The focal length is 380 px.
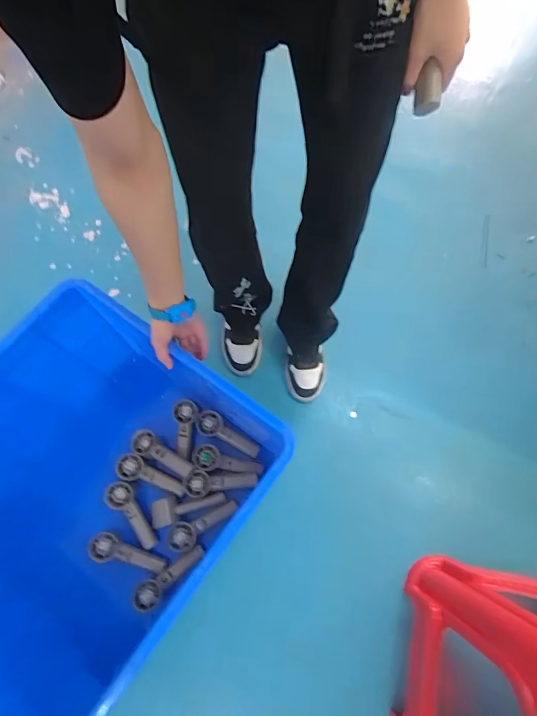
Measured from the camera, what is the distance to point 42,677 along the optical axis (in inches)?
26.07

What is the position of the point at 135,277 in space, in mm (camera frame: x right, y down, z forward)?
(-363, -218, 1056)

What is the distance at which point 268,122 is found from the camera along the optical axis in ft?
1.691

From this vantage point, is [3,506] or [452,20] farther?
[3,506]

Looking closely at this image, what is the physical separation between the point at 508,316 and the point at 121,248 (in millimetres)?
1093

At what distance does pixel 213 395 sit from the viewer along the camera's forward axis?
860 millimetres

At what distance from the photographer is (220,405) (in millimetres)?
860

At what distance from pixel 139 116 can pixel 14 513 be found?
0.740 m

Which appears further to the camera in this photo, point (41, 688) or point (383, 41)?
point (41, 688)

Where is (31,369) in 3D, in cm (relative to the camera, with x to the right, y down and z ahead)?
(-45.4, 2.4, 74.2)

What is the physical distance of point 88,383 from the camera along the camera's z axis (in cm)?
85.5

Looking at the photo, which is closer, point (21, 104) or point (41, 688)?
point (41, 688)

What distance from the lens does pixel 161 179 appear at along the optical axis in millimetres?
383

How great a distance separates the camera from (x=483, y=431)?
1.003m

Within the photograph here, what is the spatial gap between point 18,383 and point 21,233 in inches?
25.35

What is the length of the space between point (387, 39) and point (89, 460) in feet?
2.926

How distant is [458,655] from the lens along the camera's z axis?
1.950ft

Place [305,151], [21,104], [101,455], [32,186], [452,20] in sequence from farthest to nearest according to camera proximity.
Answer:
[21,104]
[32,186]
[101,455]
[305,151]
[452,20]

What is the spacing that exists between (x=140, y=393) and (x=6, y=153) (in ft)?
2.931

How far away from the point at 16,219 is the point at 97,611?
3.563 feet

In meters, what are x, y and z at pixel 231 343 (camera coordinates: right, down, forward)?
(-0.088, -0.035, 0.926)

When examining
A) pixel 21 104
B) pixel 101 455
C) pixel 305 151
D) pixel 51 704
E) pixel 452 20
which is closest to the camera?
pixel 452 20

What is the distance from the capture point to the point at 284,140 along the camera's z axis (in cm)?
53.8
